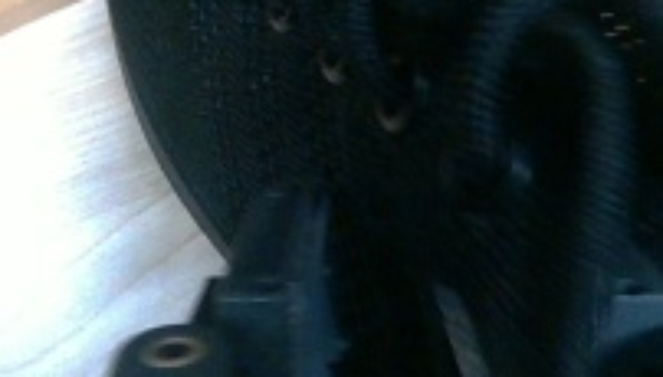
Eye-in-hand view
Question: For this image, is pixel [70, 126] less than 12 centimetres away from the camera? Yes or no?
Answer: no

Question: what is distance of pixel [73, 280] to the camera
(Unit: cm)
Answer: 17.5 centimetres

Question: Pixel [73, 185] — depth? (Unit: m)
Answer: 0.182 metres

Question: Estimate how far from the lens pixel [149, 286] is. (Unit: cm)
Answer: 17.4 centimetres

